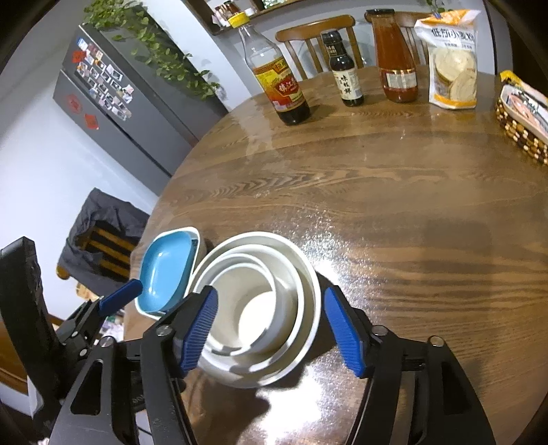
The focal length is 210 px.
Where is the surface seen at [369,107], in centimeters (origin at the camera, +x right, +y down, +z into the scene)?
(17.9, -23.3, 30.8)

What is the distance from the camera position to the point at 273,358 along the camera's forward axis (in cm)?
13.5

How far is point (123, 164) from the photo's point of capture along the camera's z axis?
138.8cm

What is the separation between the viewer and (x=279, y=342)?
0.475 ft

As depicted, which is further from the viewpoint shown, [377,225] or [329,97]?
[329,97]

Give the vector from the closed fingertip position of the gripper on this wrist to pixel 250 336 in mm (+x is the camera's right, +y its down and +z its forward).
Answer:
(-22, 64, 61)

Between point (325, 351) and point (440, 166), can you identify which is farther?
point (440, 166)

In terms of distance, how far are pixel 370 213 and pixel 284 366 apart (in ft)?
0.590

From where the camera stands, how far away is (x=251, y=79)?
45.27 inches

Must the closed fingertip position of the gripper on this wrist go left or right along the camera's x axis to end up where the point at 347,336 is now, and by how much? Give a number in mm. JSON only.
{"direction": "right", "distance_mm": 32}

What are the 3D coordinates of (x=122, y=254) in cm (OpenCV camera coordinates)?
(-71.4, 9.5, 81.9)

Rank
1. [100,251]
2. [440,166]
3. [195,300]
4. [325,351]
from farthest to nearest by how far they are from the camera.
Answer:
[100,251] → [440,166] → [325,351] → [195,300]

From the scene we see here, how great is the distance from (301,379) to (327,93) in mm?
518

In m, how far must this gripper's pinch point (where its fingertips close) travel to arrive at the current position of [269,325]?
0.027

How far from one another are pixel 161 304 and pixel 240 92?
1.373 m

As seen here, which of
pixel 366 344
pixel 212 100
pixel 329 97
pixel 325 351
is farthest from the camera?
pixel 212 100

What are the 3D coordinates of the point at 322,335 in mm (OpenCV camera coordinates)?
(47, 96, 181)

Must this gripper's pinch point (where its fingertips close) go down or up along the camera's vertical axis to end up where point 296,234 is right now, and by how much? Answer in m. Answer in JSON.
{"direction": "up", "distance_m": 0.036}

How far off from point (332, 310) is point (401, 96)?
0.385 meters

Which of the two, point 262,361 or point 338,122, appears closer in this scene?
point 262,361

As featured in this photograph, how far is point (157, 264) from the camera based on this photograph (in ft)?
1.071

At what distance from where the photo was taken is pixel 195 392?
19.9cm

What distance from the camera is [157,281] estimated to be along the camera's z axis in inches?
12.20

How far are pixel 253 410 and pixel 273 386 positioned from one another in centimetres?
4.0

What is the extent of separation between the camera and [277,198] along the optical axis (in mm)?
295

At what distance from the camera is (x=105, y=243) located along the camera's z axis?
0.755 metres

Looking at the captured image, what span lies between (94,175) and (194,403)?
183.9cm
